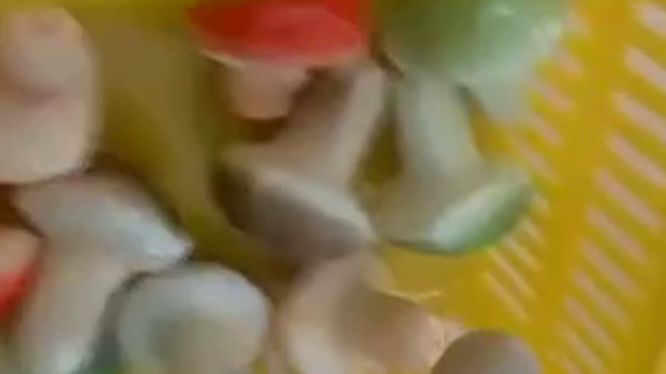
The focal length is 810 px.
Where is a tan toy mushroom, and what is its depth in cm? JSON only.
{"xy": [96, 213], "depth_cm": 12.7}
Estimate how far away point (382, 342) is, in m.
0.151
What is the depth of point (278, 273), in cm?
16.1
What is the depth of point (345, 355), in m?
0.153
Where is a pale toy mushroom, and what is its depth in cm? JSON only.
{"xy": [283, 183], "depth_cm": 13.0}
